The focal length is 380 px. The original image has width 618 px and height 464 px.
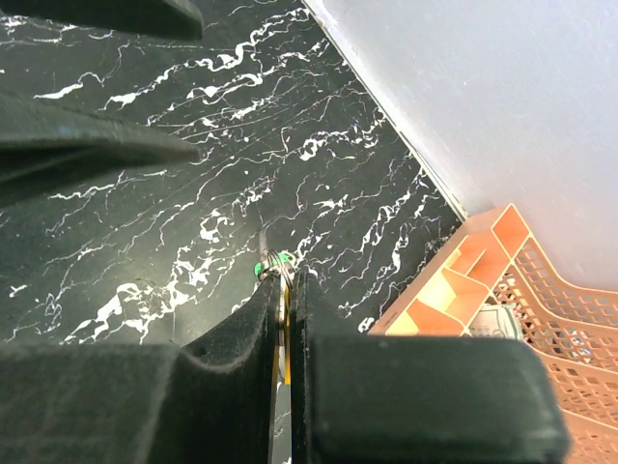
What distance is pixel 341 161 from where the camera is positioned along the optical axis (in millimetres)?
590

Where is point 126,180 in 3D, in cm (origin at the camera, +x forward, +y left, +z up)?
(43.4, 21.1, 6.4)

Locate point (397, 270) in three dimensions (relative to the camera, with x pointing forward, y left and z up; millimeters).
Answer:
(593, -137, -54)

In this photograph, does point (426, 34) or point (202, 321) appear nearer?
point (202, 321)

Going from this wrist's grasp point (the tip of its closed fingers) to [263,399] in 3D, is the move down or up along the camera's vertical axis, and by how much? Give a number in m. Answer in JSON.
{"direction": "down", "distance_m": 0.019}

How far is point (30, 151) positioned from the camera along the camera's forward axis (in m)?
0.104

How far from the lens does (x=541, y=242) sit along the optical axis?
2.150ft

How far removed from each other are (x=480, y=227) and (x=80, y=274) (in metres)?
0.569

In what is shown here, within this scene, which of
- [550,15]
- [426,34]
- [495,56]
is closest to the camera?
[550,15]

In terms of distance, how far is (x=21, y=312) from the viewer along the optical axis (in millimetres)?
361

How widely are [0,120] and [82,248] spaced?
351 mm

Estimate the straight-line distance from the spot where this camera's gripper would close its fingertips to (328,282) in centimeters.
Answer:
38.4

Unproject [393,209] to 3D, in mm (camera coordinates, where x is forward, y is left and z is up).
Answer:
(618, -136, 43)

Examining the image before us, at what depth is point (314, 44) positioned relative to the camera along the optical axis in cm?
62.2

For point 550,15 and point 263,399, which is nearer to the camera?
point 263,399

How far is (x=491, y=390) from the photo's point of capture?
1.25 inches

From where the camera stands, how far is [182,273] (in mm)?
440

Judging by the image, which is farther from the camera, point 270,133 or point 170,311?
point 270,133

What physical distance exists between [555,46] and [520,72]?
4.9cm

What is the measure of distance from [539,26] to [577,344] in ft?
1.560

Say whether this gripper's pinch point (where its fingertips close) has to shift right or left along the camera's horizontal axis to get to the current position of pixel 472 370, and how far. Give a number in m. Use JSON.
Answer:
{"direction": "right", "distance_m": 0.022}

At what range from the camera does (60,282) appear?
1.252 feet

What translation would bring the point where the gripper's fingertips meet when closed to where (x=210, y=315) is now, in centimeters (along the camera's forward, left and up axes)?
(29.5, 10.8, -7.7)

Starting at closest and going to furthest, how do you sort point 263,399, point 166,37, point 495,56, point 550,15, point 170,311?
point 263,399 < point 166,37 < point 170,311 < point 550,15 < point 495,56

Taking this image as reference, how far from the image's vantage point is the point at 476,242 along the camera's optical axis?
0.612 m

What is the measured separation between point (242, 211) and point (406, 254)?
27.4 centimetres

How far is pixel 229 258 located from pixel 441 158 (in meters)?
0.429
